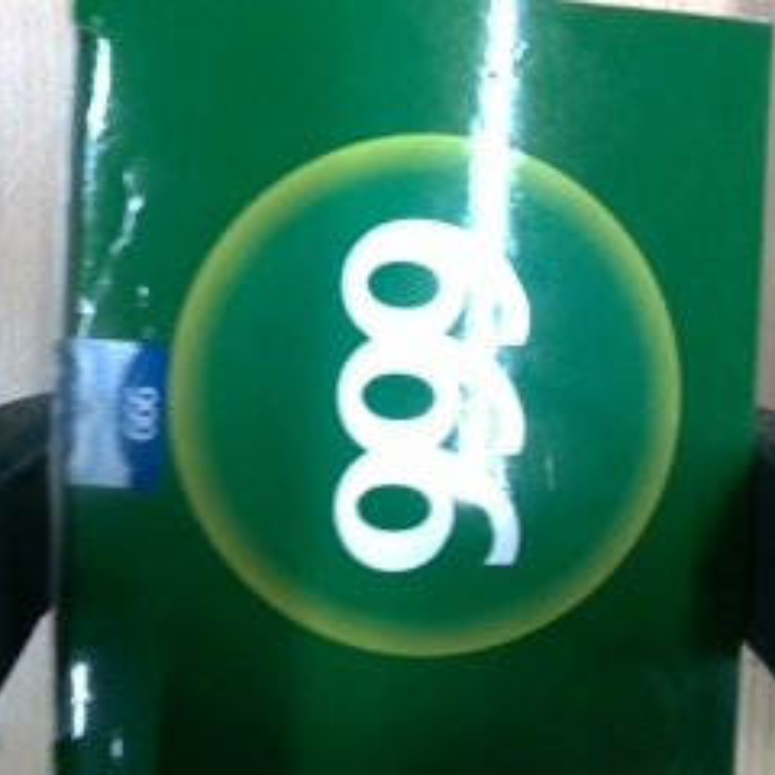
Prompt: Could you tell me the width of the small blue label? A rough figure will do. Write numbers in words.
Response: One centimetre

Prompt: Checking: how far is the small blue label from my camera right now? A rough figure will do. Write numbers in words.
Response: Seven centimetres

